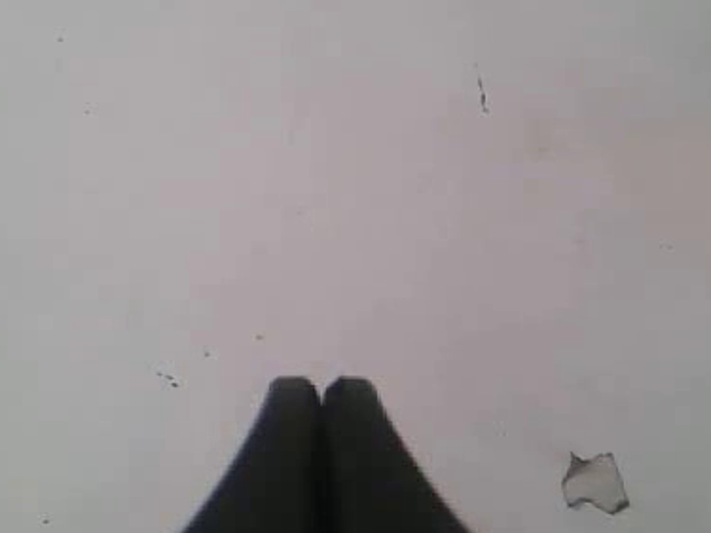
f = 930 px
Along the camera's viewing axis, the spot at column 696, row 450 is 31.2 cm out.
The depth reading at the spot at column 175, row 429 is 29.0 cm.
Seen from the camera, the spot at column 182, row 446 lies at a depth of 28.6 cm.
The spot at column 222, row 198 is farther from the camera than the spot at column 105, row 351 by 6.2 cm.
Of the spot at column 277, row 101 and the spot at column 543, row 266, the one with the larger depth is the spot at column 277, row 101.
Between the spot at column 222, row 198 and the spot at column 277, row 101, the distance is 7.4 cm.
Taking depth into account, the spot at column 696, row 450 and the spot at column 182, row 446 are 16.3 cm apart.
